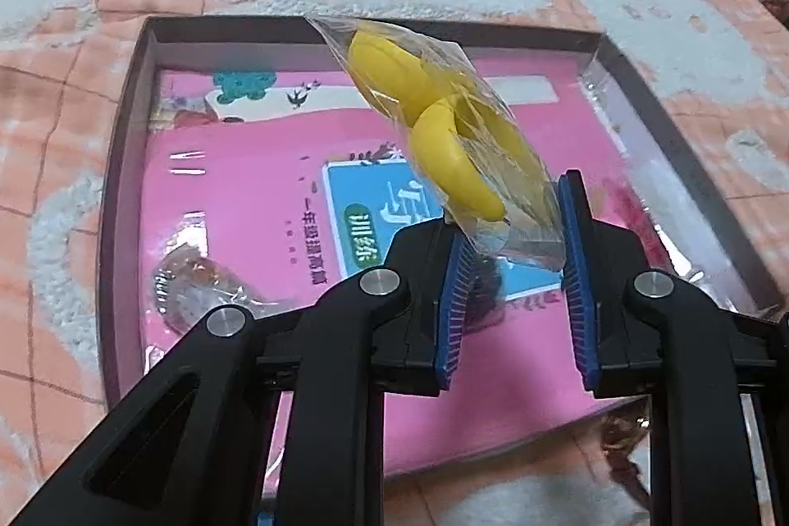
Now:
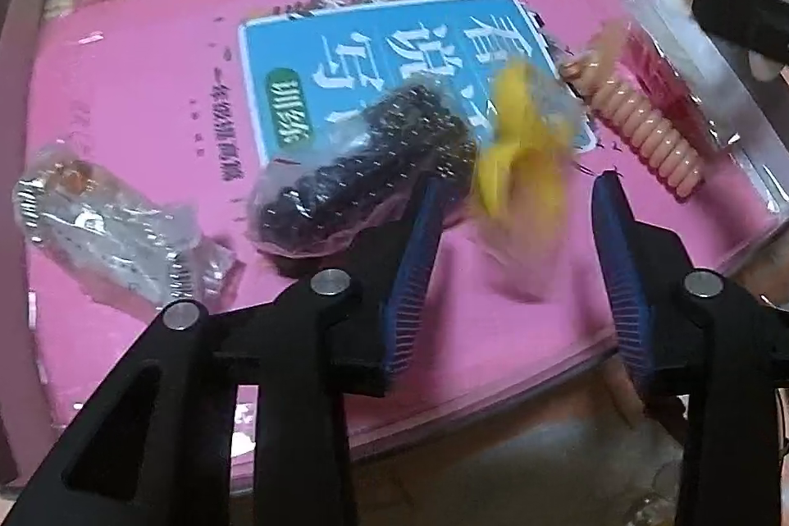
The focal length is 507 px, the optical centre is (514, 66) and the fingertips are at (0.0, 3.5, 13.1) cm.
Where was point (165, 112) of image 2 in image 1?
[265, 226]
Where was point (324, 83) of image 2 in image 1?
[389, 218]
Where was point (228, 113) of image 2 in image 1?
[315, 234]
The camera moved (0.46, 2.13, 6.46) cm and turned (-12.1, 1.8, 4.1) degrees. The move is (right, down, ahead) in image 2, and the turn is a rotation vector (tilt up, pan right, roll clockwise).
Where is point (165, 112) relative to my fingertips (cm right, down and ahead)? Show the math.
Match in image 1: (265, 226)
Lens distortion: too large to triangulate
Depth by eye ~ 14.2 cm
Right of the camera ~ -11.9 cm
Down from the camera ~ 1.6 cm
From the fingertips = (right, down, depth) - fingertips = (-11.9, 1.6, 14.2) - (0.0, 3.5, 13.1) = (-11.9, -1.9, 1.1) cm
Would closing now pinch that exact spot? no
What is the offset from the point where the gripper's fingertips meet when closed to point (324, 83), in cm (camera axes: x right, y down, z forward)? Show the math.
Match in image 1: (389, 218)
Lens distortion: small
With the camera's turn undone = (389, 218) rotated by (12.1, -1.8, -4.1) degrees = (385, 116)
Disparity in x = 385 - 324 = 61 px
Pixels from centre = 385 - 514 = -129 px
Depth = (focal length * move right - pixels from centre * move ahead) / disparity = (507 * 0.46 - (-129) * 6.46) / 61 = (233.22 - (-833.34)) / 61 = 1066.56 / 61 = 17.5 cm
Right of the camera ~ -6.9 cm
Down from the camera ~ 0.6 cm
From the fingertips = (right, down, depth) - fingertips = (-6.9, 0.6, 17.5) - (0.0, 3.5, 13.1) = (-6.9, -2.9, 4.4) cm
Would closing now pinch that exact spot? no
